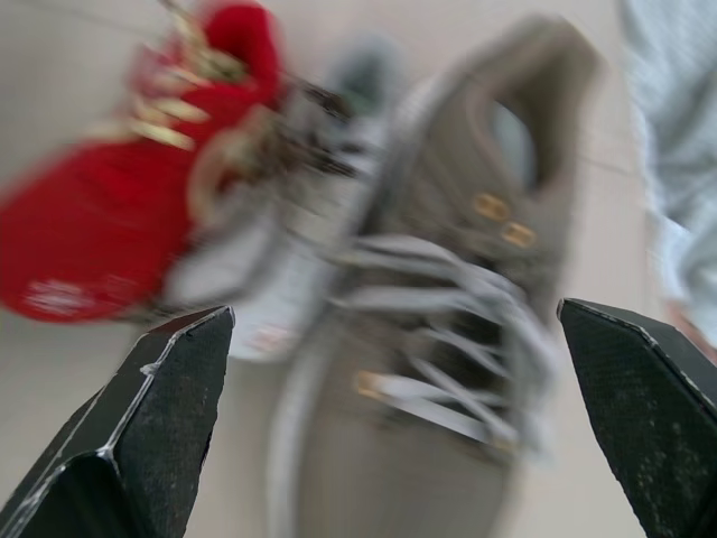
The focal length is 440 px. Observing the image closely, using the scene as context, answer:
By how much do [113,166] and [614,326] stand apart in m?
0.16

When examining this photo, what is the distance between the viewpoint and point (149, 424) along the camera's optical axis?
6.4 cm

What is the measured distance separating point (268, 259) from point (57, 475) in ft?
0.42

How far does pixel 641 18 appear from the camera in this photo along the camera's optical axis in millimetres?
376

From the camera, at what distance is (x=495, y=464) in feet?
0.55

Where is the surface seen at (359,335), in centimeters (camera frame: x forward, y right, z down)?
(16.8, 0.0, 2.5)

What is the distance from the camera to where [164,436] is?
0.222 feet

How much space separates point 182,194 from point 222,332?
0.10m

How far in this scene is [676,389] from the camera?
6.3 centimetres

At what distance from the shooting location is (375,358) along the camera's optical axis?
0.17 metres

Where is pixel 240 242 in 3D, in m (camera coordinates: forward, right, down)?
(0.181, -0.049, -0.012)

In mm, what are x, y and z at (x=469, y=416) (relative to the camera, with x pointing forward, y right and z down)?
(165, 42, 55)

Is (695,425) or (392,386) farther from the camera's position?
(392,386)

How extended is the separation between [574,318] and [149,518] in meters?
0.09

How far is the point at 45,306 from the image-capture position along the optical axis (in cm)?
15.0

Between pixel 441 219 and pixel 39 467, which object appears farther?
pixel 441 219

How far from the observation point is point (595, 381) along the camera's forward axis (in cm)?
8.6

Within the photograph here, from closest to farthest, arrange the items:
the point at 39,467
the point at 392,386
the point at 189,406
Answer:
1. the point at 39,467
2. the point at 189,406
3. the point at 392,386

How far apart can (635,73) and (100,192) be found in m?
0.44

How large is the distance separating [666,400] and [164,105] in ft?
0.57

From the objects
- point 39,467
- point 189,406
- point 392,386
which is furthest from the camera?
point 392,386

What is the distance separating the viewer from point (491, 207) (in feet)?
0.56

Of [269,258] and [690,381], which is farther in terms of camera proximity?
[269,258]
